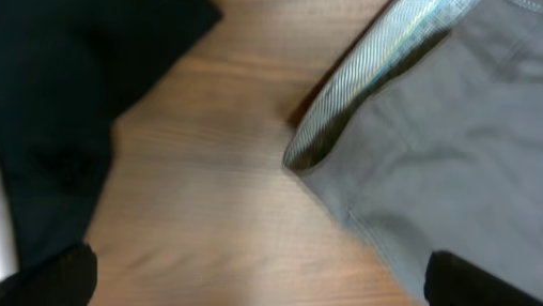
how much farther pixel (233, 278) is than pixel (329, 76)	2.9 in
depth reading for pixel (421, 50)	8.5 in
pixel (33, 202) observed depth	8.9 in
camera depth of pixel (151, 14)	7.5 in
distance camera to pixel (156, 104)	9.0 in
